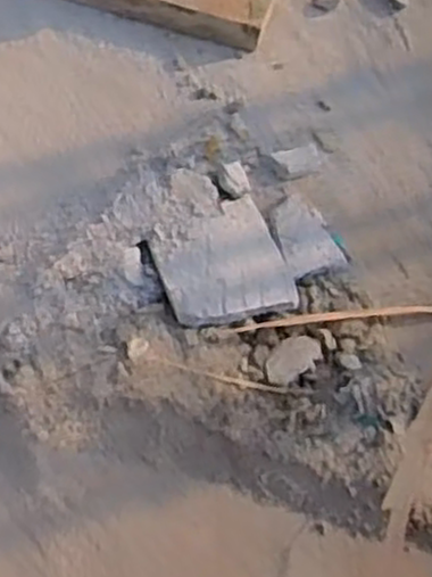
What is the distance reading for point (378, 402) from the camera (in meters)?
0.725

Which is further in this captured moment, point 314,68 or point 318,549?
point 314,68

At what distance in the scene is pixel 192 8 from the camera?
826 mm

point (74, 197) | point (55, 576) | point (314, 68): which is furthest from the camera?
point (314, 68)

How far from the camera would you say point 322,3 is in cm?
88.1

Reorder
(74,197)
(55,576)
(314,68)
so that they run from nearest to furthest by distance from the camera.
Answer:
(55,576)
(74,197)
(314,68)

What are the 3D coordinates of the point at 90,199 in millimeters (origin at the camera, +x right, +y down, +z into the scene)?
(-111, -78, 773)

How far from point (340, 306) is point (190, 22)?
1.030ft

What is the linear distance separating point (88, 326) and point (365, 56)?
0.393m

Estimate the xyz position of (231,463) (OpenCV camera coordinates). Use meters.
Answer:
(0.012, 0.137, 0.721)

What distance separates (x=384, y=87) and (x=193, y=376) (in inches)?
14.04

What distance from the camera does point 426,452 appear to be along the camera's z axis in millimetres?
706

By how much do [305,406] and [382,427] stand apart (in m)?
0.063

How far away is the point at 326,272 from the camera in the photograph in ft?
2.532

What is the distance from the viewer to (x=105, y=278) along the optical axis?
2.414 ft

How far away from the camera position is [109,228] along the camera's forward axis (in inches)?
29.38

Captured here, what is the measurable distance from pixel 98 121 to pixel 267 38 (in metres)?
0.194

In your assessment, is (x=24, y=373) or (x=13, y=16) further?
(x=13, y=16)

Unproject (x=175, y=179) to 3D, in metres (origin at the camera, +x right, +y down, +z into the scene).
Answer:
(-0.036, -0.097, 0.778)

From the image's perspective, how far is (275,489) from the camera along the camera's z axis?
0.715m

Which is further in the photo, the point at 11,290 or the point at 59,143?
the point at 59,143

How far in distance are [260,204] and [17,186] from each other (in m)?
0.223

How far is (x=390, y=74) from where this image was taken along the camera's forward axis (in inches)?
33.96
